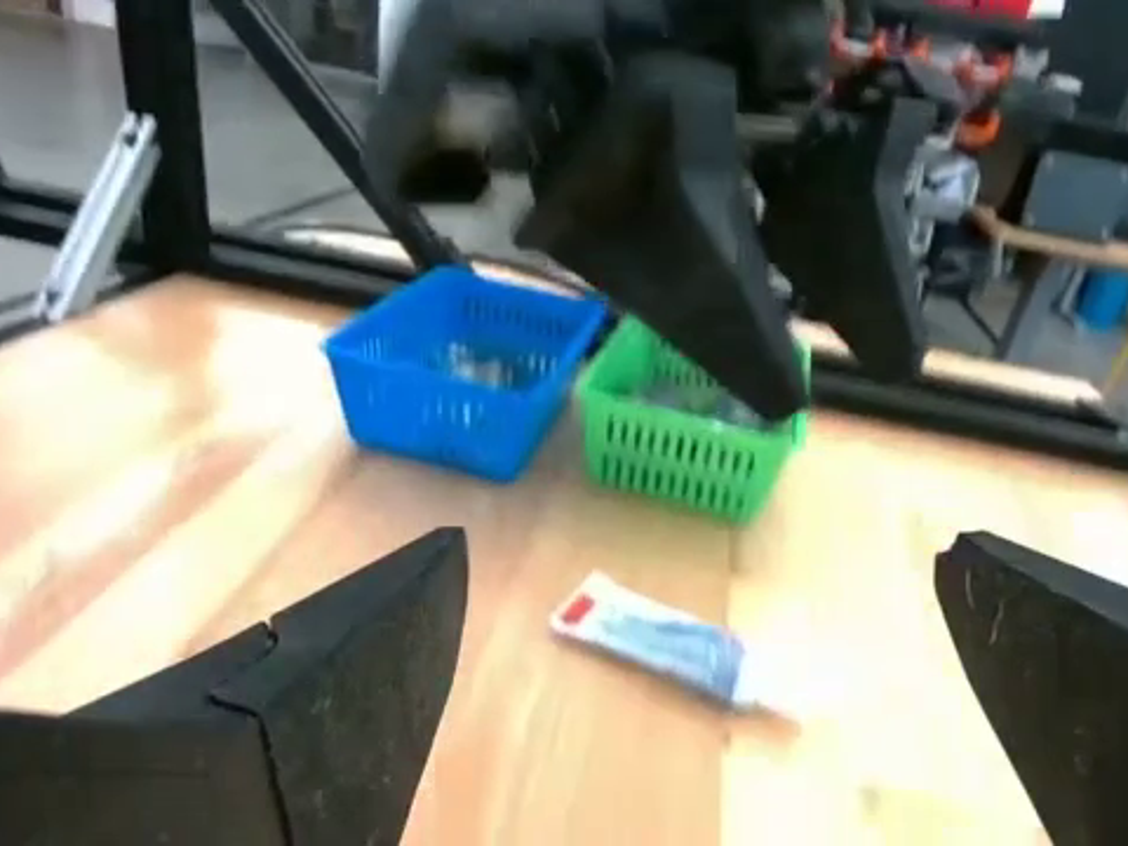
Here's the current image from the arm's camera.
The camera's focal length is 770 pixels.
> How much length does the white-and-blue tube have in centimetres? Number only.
10.1
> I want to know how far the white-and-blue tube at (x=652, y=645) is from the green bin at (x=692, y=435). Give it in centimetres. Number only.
11.2
